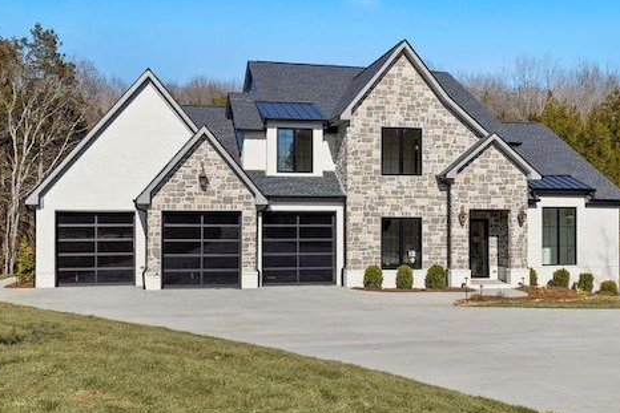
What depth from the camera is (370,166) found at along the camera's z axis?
79.0 ft

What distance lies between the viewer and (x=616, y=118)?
39698 mm

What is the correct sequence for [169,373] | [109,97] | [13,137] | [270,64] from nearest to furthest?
[169,373] → [270,64] → [13,137] → [109,97]

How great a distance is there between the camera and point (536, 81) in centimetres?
6596

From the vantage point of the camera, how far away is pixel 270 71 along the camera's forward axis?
28.7m

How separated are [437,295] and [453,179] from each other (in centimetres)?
488

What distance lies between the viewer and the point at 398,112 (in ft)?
80.4

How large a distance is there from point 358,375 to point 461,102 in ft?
72.5

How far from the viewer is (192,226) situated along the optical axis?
2253cm

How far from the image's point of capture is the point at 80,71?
52.0 metres

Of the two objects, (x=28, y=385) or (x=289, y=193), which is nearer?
(x=28, y=385)

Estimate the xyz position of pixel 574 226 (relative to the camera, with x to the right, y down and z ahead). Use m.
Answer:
(10.60, 0.80, 25.72)

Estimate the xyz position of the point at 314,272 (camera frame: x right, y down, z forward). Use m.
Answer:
(0.18, 2.49, 24.04)

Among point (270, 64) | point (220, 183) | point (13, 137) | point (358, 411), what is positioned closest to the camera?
point (358, 411)

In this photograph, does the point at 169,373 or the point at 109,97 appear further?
the point at 109,97

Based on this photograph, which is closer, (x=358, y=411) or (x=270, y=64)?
(x=358, y=411)

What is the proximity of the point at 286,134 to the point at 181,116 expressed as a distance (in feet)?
13.1

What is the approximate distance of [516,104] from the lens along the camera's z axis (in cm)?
5998

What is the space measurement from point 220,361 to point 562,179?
20862 millimetres

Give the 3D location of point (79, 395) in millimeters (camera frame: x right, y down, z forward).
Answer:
(-2303, 1886, 6412)

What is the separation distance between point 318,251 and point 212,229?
4105mm

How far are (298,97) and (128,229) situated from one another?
8.75m

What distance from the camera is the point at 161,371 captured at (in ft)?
25.5
